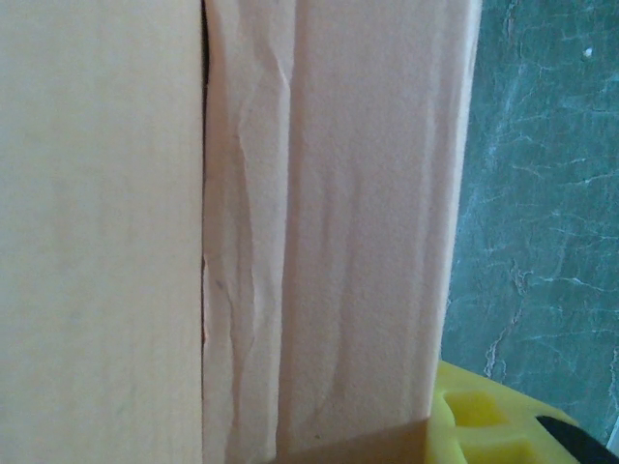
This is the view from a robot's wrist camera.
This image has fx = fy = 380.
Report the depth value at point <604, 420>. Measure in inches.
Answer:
6.9
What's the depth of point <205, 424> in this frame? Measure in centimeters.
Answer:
6.0
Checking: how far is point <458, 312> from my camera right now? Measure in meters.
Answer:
0.166
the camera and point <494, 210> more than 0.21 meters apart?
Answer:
no
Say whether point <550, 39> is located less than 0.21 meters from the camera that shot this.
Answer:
yes
